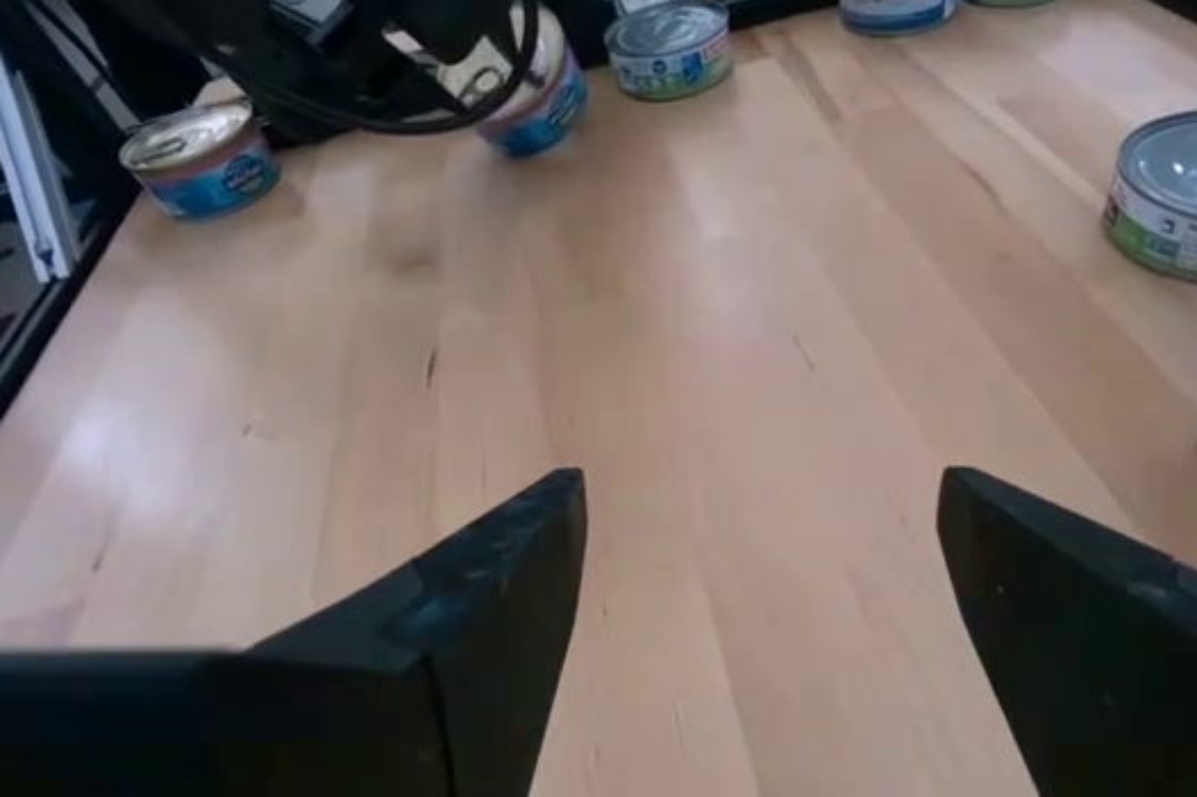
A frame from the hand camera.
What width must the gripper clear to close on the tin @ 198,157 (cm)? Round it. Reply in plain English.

The estimated width of the tin @ 198,157 is 8 cm.

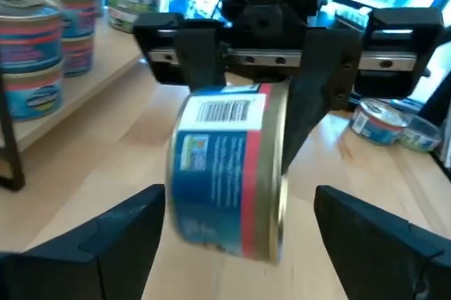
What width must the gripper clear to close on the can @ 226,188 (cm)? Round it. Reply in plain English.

The estimated width of the can @ 226,188 is 4 cm.

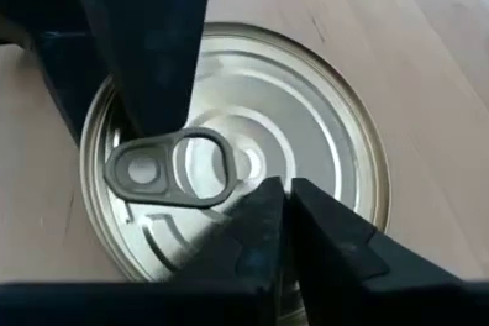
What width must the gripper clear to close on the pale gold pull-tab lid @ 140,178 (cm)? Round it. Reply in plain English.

The estimated width of the pale gold pull-tab lid @ 140,178 is 2 cm.

